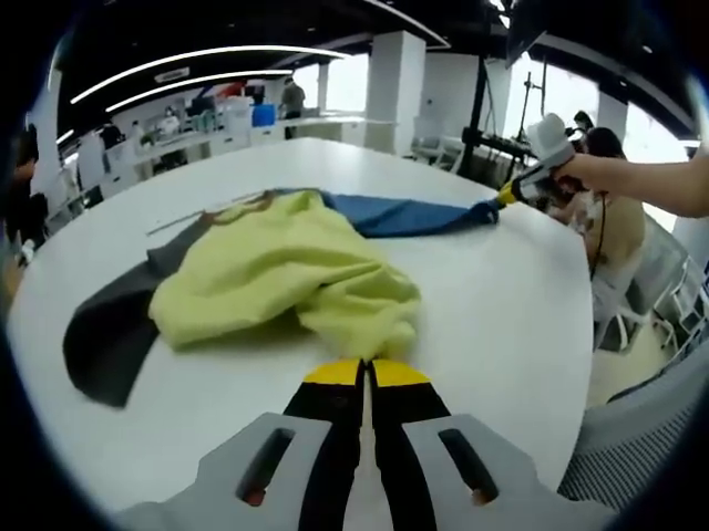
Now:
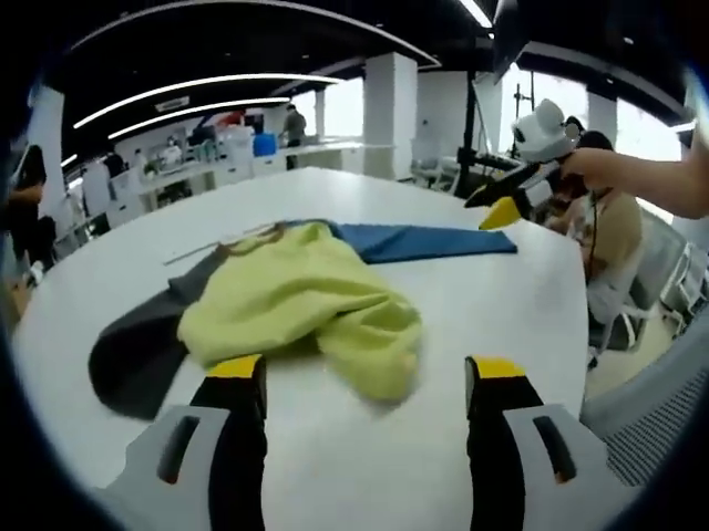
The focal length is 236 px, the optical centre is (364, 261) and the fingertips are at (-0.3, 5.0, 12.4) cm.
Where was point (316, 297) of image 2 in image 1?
[297, 269]
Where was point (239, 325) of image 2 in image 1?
[216, 299]
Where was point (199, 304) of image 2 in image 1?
[176, 276]
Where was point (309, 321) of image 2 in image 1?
[288, 295]
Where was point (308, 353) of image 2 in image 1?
[291, 331]
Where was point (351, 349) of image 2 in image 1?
[336, 329]
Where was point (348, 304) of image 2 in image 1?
[332, 275]
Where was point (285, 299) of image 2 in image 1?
[265, 270]
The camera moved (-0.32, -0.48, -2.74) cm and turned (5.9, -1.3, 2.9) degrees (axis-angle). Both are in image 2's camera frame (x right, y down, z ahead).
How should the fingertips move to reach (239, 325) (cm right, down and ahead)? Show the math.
In image 1: (216, 299)
Lens distortion: too large to triangulate
Depth: about 19.7 cm
Right of the camera: about -11.9 cm
Down from the camera: about 6.2 cm
From the fingertips = (right, down, depth) - fingertips = (-11.9, 6.2, 19.7) - (-0.3, 5.0, 12.4) = (-11.6, 1.2, 7.3) cm
Is that point where the fingertips would close? no
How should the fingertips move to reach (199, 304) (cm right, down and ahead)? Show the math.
In image 1: (176, 276)
Lens distortion: too large to triangulate
Depth: about 22.4 cm
Right of the camera: about -19.3 cm
Down from the camera: about 5.1 cm
From the fingertips = (right, down, depth) - fingertips = (-19.3, 5.1, 22.4) - (-0.3, 5.0, 12.4) = (-19.0, 0.1, 10.0) cm
Is that point where the fingertips would close? no
